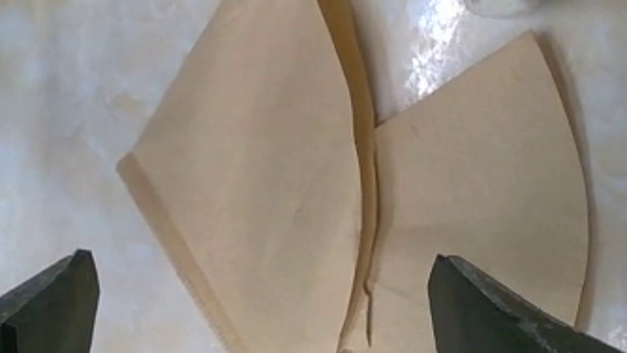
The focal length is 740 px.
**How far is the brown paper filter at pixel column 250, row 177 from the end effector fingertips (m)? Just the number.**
0.089

